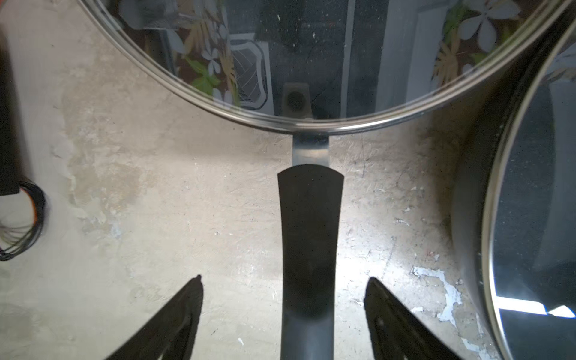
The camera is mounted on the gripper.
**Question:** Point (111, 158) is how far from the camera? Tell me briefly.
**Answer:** From the viewpoint of this photo, point (111, 158) is 20 cm away.

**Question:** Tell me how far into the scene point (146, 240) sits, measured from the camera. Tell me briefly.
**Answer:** Along the camera's viewing axis, point (146, 240) is 21 cm out.

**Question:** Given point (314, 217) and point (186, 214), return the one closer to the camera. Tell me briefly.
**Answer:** Looking at point (314, 217) and point (186, 214), what sits nearer the lens is point (314, 217).

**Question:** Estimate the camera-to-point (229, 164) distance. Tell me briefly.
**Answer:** The depth of point (229, 164) is 20 cm.

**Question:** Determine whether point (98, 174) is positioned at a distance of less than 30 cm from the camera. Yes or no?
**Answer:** Yes

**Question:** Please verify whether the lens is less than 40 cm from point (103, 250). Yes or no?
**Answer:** Yes

